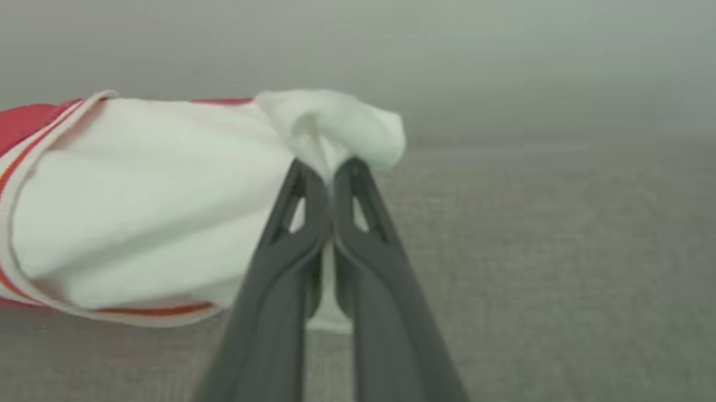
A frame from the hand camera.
how far is pixel (546,113) from pixel (523,377) in real life
a) 3.3 inches
b) 12.8 inches
c) 25.2 inches
d) 6.5 inches
b
Straight-line distance, pixel (494,349) to pixel (607,233)?
a) 3.1 inches
b) 1.5 inches
a
Is pixel (607,233) further back in the scene than pixel (523,377)?
a) No
b) Yes
b
Order pixel (491,249) and pixel (546,113) by distance to the camera: which is closest?
a) pixel (491,249)
b) pixel (546,113)
a
Which is nearer in depth, pixel (626,164) or pixel (586,89)?
a) pixel (586,89)
b) pixel (626,164)
b
From the camera, how far is pixel (494,349)?
a) 7.7 inches
b) 11.7 inches
a
